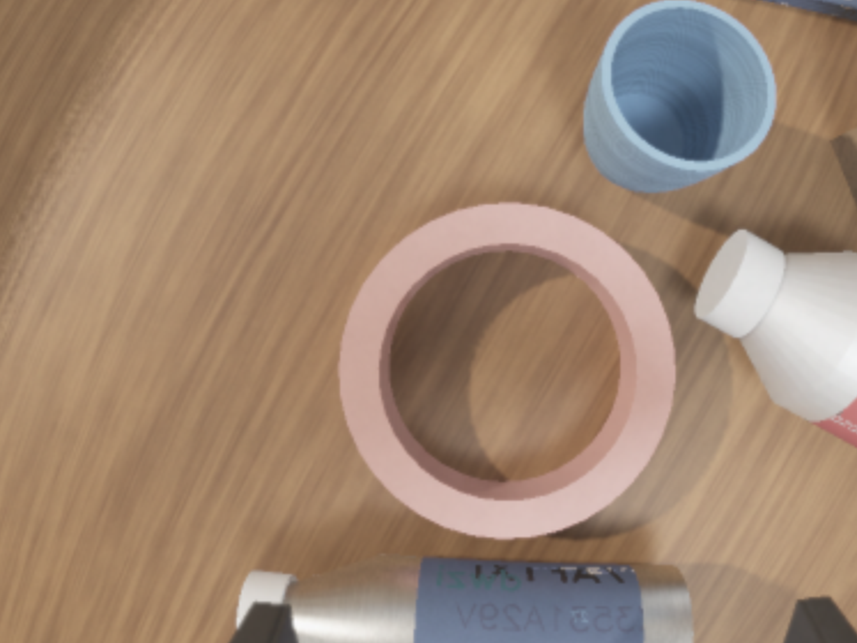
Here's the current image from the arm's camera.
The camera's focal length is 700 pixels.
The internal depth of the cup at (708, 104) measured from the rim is 60 mm.
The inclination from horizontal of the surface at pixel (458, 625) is 33°.
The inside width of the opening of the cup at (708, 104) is 41 mm.
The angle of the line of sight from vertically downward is 4°.
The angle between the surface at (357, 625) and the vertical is 55°.
